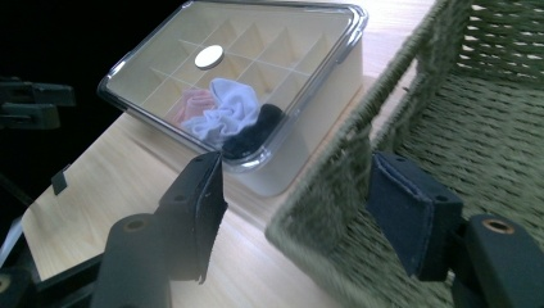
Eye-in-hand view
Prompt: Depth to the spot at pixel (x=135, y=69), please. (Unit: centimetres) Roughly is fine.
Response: ~40 cm

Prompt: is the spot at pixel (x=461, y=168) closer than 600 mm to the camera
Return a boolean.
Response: True

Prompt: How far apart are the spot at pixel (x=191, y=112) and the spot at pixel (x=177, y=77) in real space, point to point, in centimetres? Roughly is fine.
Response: ~11 cm

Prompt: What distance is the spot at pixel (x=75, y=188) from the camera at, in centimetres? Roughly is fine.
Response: ~40 cm

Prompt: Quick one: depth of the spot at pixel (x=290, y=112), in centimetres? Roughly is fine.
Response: ~23 cm

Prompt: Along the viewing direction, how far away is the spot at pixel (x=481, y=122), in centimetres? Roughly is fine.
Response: ~24 cm

